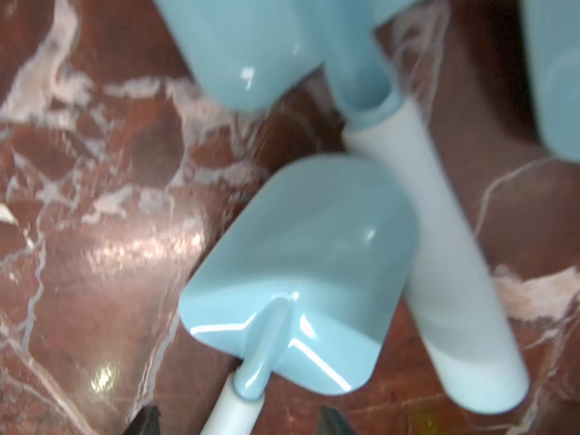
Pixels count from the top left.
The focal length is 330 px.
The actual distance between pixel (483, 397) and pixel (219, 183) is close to 109 mm.
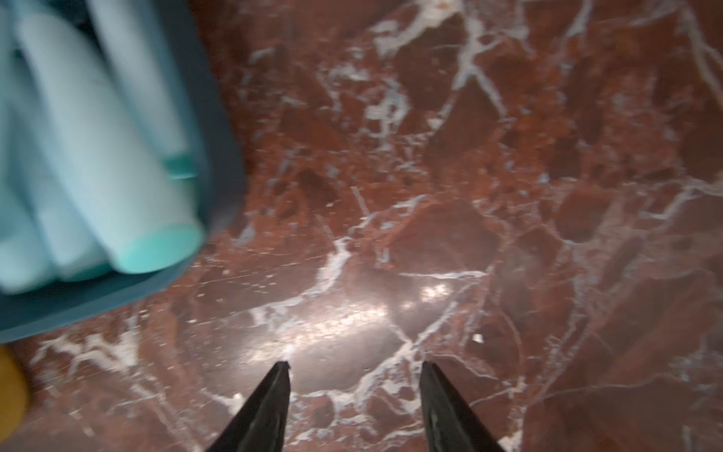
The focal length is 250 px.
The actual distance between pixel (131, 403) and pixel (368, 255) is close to 219 mm.
